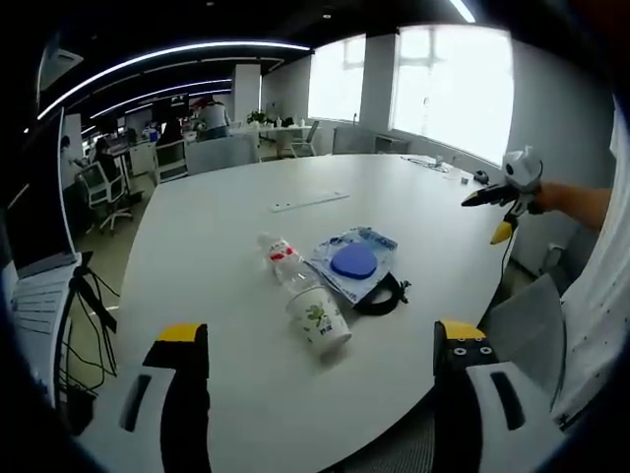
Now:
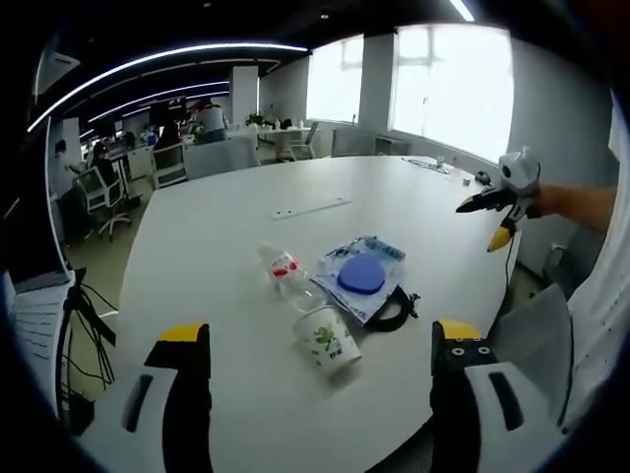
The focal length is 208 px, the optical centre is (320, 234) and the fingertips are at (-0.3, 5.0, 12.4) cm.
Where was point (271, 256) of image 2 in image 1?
[268, 243]
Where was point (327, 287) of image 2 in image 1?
[320, 270]
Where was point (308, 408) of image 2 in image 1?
[299, 387]
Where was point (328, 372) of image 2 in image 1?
[320, 351]
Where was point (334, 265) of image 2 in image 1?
[328, 251]
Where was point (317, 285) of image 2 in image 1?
[311, 267]
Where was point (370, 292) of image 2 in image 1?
[362, 277]
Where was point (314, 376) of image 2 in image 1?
[306, 355]
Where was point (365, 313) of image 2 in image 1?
[356, 295]
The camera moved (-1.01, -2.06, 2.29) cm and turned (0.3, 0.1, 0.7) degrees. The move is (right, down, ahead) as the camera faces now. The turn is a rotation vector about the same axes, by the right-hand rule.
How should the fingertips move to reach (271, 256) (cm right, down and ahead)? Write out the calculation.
In image 1: (268, 243)
Lens distortion: too large to triangulate
Depth by eye ≈ 37.4 cm
Right of the camera ≈ -9.1 cm
Down from the camera ≈ 4.0 cm
Offset = (right, down, depth) - fingertips = (-9.1, 4.0, 37.4) - (-0.3, 5.0, 12.4) = (-8.8, -1.0, 25.0) cm
Is that point where the fingertips would close? no
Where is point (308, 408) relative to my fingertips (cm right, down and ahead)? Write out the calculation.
In image 1: (299, 387)
Lens distortion: too large to triangulate
Depth by eye ≈ 19.3 cm
Right of the camera ≈ -1.5 cm
Down from the camera ≈ 21.8 cm
Offset = (right, down, depth) - fingertips = (-1.5, 21.8, 19.3) - (-0.3, 5.0, 12.4) = (-1.2, 16.8, 6.9) cm
Is that point where the fingertips would close? no
